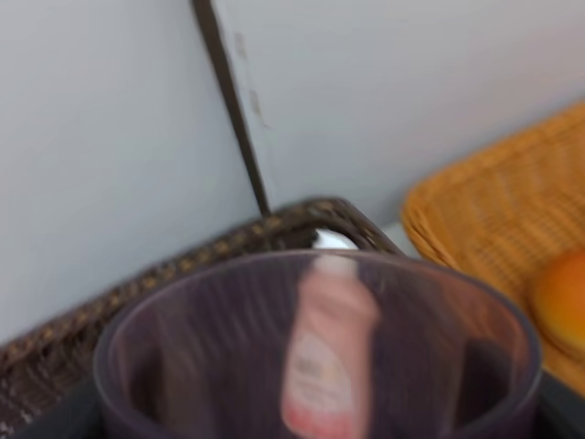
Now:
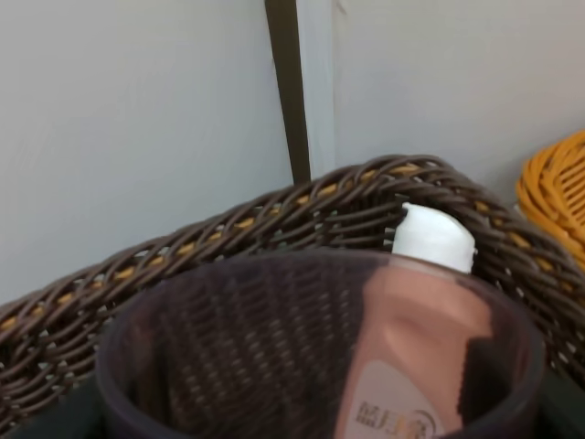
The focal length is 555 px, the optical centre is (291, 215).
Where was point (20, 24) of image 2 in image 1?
[93, 135]
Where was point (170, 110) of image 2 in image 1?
[189, 171]
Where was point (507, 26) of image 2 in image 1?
[434, 89]
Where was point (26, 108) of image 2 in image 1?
[96, 182]
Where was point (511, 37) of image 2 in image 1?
[438, 96]
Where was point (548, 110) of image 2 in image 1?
[475, 141]
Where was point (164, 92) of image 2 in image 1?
[184, 162]
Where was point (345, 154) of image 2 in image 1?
[316, 187]
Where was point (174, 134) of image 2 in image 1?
[192, 186]
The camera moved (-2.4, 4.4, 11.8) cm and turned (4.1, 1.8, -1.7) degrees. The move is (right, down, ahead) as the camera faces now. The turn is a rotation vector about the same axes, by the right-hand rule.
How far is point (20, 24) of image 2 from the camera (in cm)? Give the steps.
In image 1: (93, 135)
Lens distortion: small
Without the rotation = (93, 135) rotated by (-4.1, -1.8, 1.7) degrees = (77, 168)
Shift in y = 168 - 24 = 144 px
Pixels from centre = 168 - 215 = -47 px
Depth = (focal length × move down - pixels from centre × move ahead) / shift = (555 × 4.4 - (-47) × 11.8) / 144 = (2442 - (-554.6)) / 144 = 2996.6 / 144 = 20.8 cm
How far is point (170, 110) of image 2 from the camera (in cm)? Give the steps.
In image 1: (189, 171)
Lens distortion: small
Without the rotation = (189, 171) rotated by (-4.1, -1.8, 1.7) degrees = (172, 207)
Shift in y = 207 - 110 = 97 px
Pixels from centre = 207 - 215 = -8 px
Depth = (focal length × move down - pixels from centre × move ahead) / shift = (555 × 4.4 - (-8) × 11.8) / 97 = (2442 - (-94.4)) / 97 = 2536.4 / 97 = 26.1 cm
